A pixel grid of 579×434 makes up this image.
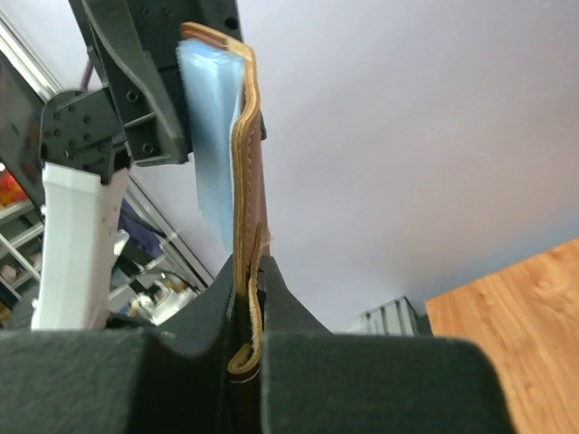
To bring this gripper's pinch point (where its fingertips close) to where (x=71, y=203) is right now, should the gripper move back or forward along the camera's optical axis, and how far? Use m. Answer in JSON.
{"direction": "forward", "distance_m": 0.163}

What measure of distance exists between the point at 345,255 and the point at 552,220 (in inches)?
12.85

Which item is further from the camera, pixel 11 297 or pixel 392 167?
pixel 11 297

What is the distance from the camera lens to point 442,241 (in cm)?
66.6

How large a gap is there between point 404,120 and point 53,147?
48.1 centimetres

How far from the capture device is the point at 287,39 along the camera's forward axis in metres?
0.574

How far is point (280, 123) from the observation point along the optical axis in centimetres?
62.5

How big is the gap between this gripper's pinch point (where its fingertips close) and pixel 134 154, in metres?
0.114

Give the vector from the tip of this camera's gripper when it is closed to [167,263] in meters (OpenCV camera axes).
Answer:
(-0.218, 0.070, 0.579)

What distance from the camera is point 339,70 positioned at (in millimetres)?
583

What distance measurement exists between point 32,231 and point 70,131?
4.651 meters

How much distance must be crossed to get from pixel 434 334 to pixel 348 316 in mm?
183

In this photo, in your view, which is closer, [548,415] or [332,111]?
[548,415]

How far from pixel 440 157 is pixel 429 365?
62.9cm

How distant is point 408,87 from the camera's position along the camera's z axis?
1.904ft

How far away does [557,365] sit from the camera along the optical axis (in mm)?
454

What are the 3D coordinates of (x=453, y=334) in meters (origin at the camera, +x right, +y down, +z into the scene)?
(0.240, 0.173, 0.581)

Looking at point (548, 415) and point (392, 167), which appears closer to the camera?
point (548, 415)

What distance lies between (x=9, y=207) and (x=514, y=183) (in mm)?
4634

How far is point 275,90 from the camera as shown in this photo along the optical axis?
60.6cm

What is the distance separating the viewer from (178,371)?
0.045m

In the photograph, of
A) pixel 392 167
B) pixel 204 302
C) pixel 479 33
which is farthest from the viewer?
pixel 392 167

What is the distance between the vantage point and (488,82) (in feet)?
1.849

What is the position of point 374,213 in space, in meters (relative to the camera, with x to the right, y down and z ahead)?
(0.143, -0.006, 0.665)

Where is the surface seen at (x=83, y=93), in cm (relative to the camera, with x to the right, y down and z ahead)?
(-15.8, -9.5, 28.8)

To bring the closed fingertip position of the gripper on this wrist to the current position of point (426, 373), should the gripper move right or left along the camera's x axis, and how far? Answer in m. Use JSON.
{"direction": "right", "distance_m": 0.025}

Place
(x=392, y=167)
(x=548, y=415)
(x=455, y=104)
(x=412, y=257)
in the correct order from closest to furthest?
(x=548, y=415) < (x=455, y=104) < (x=392, y=167) < (x=412, y=257)
